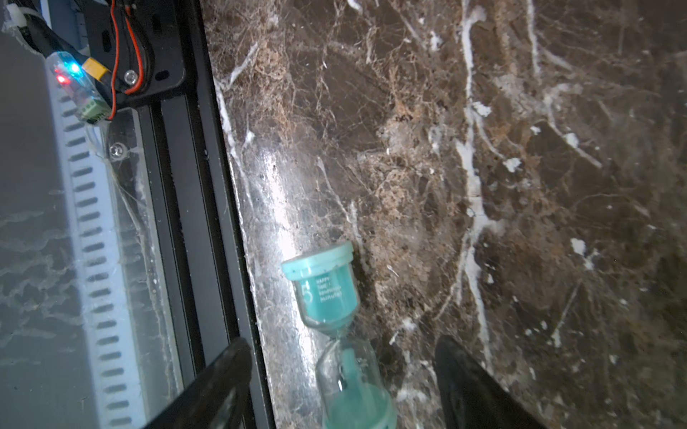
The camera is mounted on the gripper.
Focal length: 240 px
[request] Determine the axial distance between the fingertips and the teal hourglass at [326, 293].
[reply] 3.4 centimeters
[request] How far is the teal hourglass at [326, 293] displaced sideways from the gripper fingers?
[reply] left 0.9 centimeters
